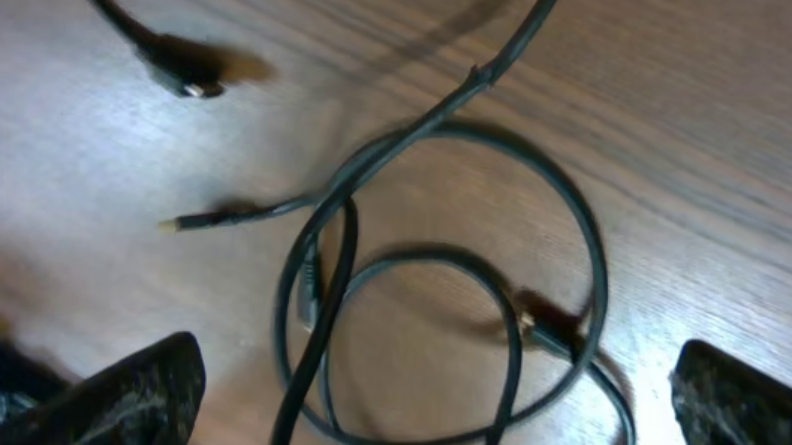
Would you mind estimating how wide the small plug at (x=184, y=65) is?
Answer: 1.5 in.
